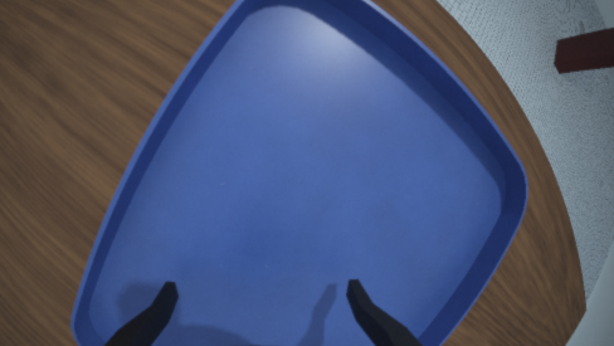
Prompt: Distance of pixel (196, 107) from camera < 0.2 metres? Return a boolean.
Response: True

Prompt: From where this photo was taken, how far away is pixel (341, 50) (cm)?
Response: About 15.0 centimetres.

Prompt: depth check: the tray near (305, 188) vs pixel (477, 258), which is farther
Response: I'd go with pixel (477, 258).

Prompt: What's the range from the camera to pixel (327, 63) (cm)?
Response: Depth: 14.9 centimetres.

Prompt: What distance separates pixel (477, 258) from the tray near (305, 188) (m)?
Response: Roughly 0.162 metres in a straight line.

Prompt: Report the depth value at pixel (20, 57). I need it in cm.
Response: That's 10.3 centimetres.

